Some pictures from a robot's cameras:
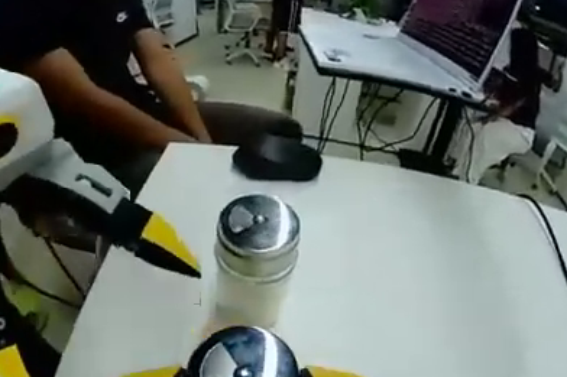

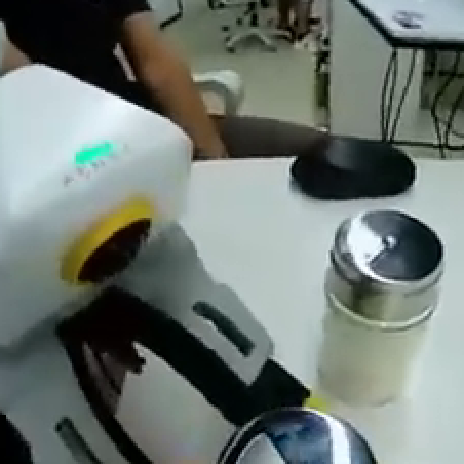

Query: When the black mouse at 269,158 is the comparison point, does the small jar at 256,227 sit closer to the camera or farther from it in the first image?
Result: Closer
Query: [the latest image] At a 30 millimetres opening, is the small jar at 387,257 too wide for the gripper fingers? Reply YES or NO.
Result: YES
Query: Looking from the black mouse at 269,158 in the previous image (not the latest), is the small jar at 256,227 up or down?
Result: Down
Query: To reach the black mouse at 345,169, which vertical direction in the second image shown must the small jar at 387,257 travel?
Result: Up
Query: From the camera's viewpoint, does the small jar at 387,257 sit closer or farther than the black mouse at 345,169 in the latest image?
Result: Closer
